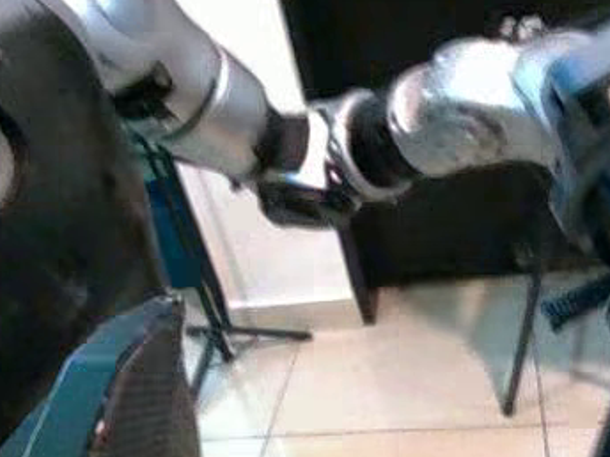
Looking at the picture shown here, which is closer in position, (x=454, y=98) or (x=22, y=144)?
(x=22, y=144)

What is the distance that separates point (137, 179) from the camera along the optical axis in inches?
12.39

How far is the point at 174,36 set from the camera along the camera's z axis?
366 millimetres

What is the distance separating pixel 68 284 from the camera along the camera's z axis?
0.877 ft

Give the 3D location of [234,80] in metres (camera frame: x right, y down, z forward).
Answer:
(-0.040, -0.086, 0.414)

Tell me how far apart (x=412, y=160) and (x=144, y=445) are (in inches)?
13.96

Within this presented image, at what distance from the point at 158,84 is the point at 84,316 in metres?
0.144

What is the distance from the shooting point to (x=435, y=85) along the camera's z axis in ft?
1.283

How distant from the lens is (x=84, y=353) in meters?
0.092

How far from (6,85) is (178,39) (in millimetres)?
130

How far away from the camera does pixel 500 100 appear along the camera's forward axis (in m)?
0.351

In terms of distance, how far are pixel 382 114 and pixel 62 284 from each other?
0.760 ft

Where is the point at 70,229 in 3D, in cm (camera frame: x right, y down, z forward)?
(-8.8, 0.0, 27.1)

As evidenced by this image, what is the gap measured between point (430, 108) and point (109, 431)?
34.1 centimetres

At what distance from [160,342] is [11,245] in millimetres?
165

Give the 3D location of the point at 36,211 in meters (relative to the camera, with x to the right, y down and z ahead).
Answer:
(-0.095, -0.006, 0.256)

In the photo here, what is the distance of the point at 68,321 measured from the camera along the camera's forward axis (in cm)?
26.6

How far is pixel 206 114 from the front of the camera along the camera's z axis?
0.401 m

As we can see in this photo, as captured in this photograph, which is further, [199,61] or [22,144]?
[199,61]

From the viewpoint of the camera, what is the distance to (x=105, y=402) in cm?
8.2
